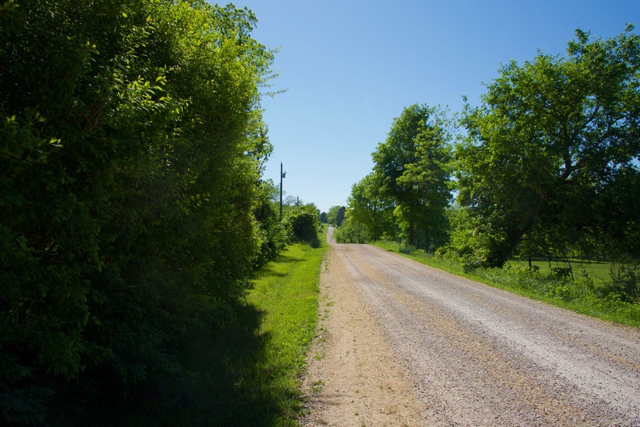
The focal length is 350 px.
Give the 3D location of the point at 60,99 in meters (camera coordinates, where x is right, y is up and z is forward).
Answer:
(-2.05, 0.90, 2.78)

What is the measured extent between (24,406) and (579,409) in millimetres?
5499

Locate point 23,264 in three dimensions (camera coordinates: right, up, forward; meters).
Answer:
(-2.18, -0.38, 2.59)

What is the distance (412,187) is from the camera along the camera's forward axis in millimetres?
34625

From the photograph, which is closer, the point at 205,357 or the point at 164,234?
the point at 164,234

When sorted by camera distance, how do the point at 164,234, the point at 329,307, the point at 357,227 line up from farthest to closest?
the point at 357,227
the point at 329,307
the point at 164,234

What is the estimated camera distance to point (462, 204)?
2069cm

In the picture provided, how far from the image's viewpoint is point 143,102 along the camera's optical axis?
10.2 ft

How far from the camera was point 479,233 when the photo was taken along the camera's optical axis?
1938 centimetres

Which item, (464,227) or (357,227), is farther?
(357,227)

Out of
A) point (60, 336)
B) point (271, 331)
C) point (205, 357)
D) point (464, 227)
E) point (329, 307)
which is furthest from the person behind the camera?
point (464, 227)

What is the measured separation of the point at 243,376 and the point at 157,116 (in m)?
3.70

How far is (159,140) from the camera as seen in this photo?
3441mm

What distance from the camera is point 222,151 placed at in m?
5.88

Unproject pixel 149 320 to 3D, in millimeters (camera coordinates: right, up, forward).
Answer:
(-2186, -1370, 4531)

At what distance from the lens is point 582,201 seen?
15.9 m

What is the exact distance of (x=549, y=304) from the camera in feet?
34.1

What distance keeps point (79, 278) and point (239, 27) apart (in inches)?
585

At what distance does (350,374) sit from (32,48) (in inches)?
206

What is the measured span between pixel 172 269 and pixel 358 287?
857cm

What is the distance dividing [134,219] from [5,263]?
1.33m

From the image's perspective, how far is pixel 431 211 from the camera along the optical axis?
33.6 metres

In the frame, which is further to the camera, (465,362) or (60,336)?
(465,362)
